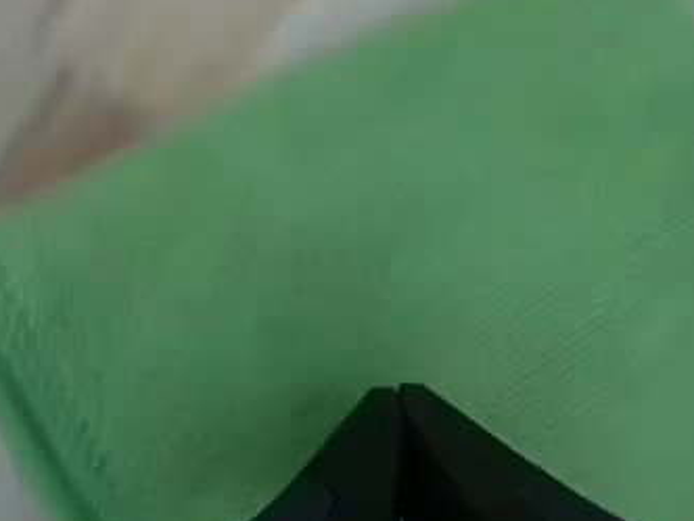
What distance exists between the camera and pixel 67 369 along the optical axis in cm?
11.6

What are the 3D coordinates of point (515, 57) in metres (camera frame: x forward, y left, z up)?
(0.145, -0.035, 0.042)

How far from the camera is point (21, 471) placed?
4.47 inches

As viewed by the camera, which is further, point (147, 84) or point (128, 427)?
point (147, 84)

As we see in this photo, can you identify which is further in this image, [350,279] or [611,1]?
[611,1]

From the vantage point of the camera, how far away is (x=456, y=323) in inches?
5.17

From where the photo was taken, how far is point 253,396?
12.2cm

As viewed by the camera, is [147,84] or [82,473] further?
[147,84]

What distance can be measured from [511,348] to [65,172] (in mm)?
97

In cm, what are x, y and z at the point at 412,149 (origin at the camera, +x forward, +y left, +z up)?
(13.8, -1.3, 2.2)

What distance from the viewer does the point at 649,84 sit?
0.485 ft

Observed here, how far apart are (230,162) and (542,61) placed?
6.9 cm

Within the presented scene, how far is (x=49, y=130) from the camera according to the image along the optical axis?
0.464 feet

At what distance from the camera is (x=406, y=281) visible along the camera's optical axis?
13.2cm

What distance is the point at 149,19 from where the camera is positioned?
15.0cm

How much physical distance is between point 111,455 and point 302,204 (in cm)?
5.8

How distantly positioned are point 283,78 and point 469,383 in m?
0.071

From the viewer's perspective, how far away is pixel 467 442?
0.081 metres

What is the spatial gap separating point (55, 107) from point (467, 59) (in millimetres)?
87

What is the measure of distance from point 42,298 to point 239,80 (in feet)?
0.207

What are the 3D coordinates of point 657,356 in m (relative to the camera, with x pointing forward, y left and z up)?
(0.136, -0.062, -0.019)
